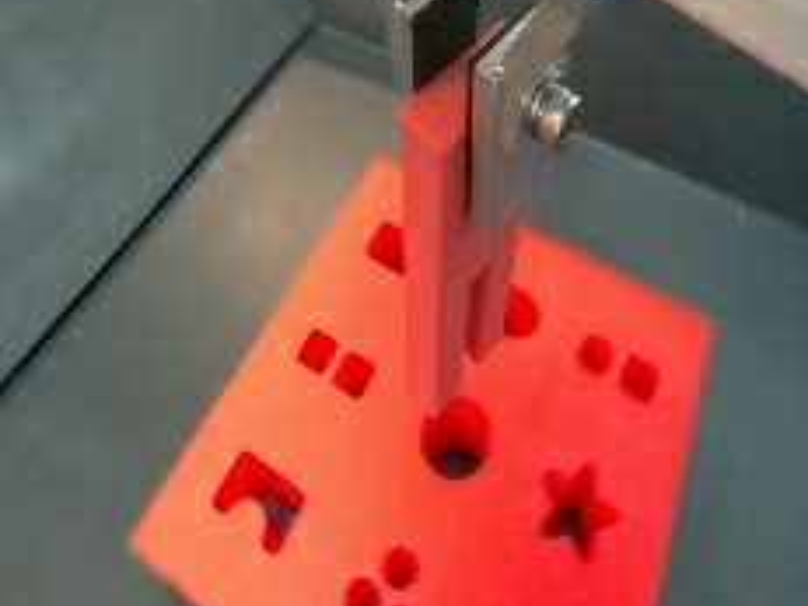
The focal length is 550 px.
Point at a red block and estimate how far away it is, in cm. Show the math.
Position in the image: (386, 562)
Endpoints: (235, 379), (654, 589)
Span in pixels = √((654 - 235)² + (589 - 379)²) = 469 px
True span ≈ 22.6 cm
Distance from the camera = focal length × true span / span in pixels = 550 × 22.6 / 469 = 26.5 cm
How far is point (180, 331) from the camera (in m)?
0.372
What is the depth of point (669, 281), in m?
0.387
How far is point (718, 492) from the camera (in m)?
0.318
